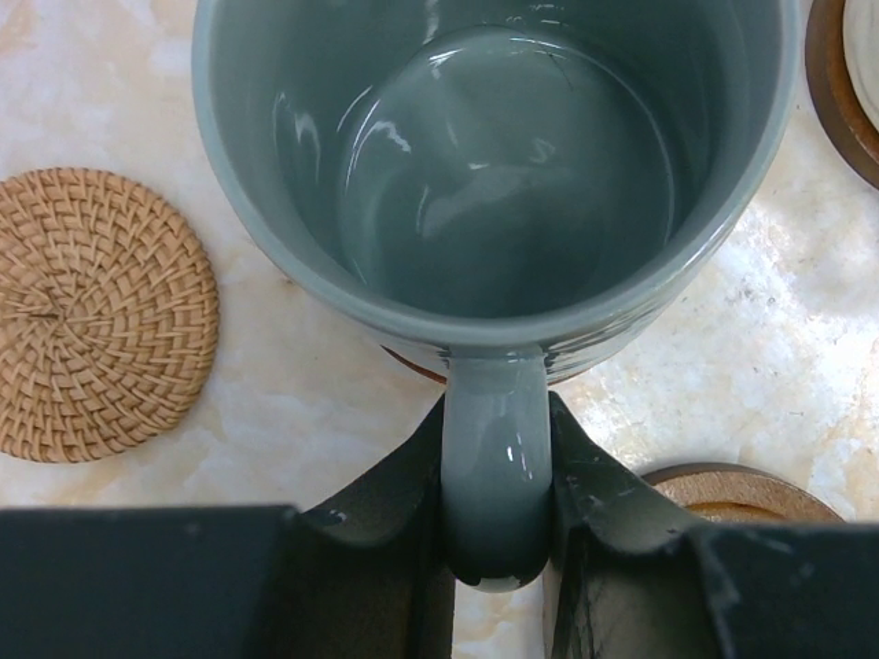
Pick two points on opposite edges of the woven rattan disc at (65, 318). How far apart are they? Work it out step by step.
Real size ≈ 9.6 cm
Opposite edges: (65, 169), (65, 461)
Apparent size = 461 - 169 = 292 px
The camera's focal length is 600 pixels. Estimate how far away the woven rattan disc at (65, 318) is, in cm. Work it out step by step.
Distance = focal length · real size / apparent size = 600 · 9.6 / 292 = 19.7 cm
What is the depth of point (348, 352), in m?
0.196
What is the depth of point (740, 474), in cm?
18.4
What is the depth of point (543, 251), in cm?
17.1
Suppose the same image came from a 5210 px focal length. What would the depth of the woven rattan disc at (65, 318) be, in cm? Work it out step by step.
Distance = focal length · real size / apparent size = 5210 · 9.6 / 292 = 171.3 cm
